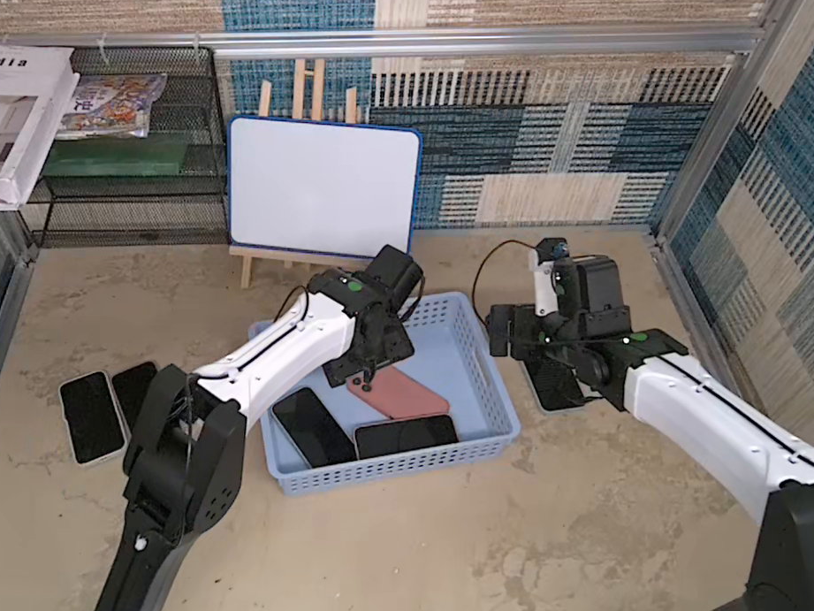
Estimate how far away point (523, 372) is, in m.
1.035
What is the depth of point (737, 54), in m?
0.977
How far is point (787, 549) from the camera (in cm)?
45.0
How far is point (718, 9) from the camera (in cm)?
94.7
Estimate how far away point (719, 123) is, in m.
1.064
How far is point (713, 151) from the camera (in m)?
1.111
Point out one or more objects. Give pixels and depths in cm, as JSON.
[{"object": "dark reddish phone", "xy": [551, 395], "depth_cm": 101.2}, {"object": "colourful snack packet", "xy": [110, 103], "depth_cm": 86.5}, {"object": "black wire rack", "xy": [163, 186], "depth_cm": 117.1}, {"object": "wooden easel", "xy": [315, 73], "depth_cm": 98.7}]
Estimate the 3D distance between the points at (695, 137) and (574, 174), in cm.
19.6
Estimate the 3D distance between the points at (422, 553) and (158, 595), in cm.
38.5
